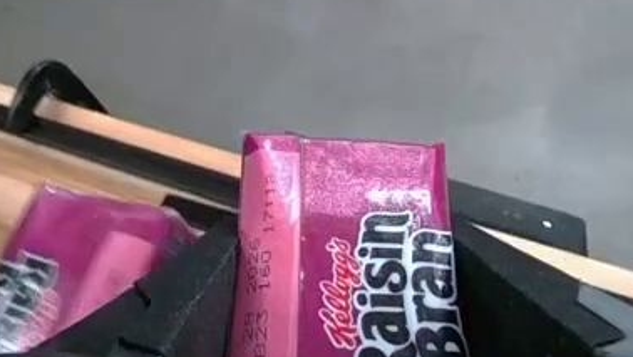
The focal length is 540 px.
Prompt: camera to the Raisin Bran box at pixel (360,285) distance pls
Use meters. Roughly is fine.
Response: about 0.09 meters

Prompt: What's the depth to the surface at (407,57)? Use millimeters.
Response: about 1486 millimeters

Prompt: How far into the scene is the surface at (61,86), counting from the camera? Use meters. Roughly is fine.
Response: about 0.50 meters

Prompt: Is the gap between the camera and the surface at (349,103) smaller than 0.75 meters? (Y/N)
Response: N

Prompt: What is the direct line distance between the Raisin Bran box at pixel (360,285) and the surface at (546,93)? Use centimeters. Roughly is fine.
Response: about 143 centimeters

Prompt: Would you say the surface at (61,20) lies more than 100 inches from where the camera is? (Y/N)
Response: N

